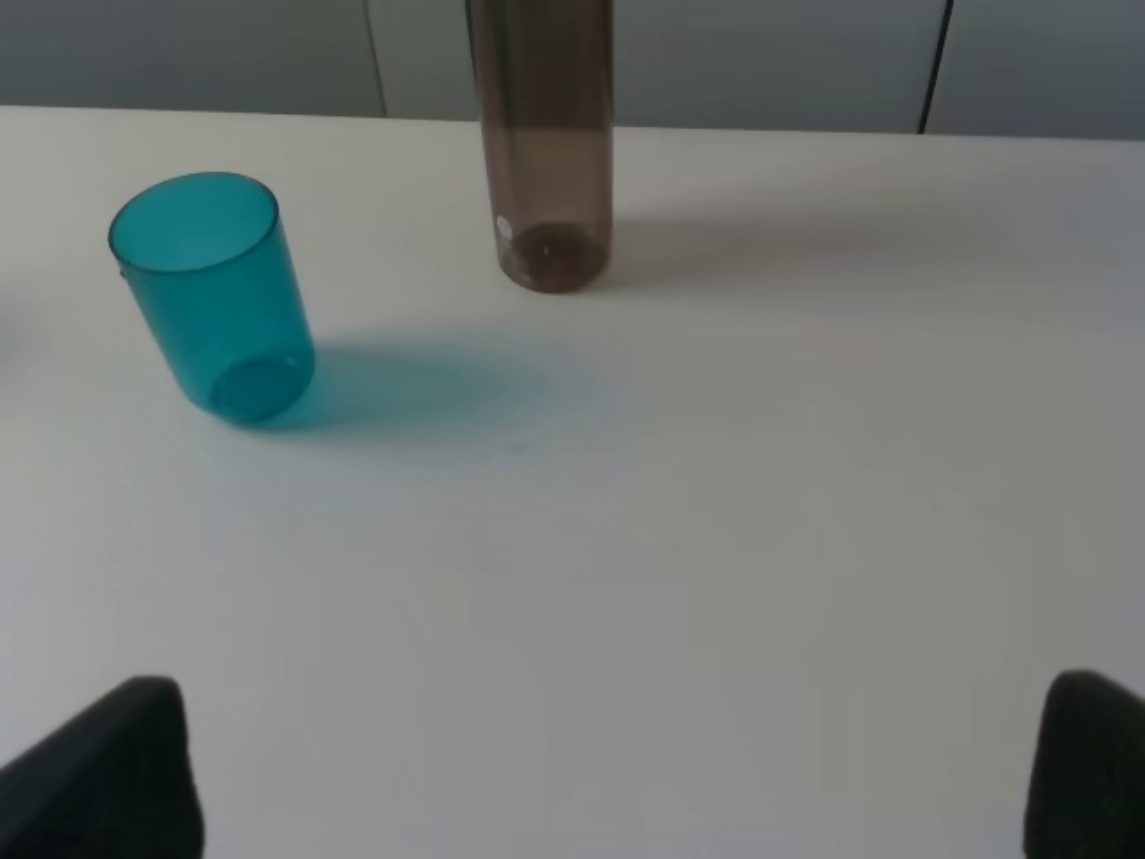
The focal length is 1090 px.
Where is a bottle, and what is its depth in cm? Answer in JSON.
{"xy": [542, 52], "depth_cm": 41.9}
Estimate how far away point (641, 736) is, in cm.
36.9
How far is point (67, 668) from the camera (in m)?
0.393
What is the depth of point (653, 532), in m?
0.425
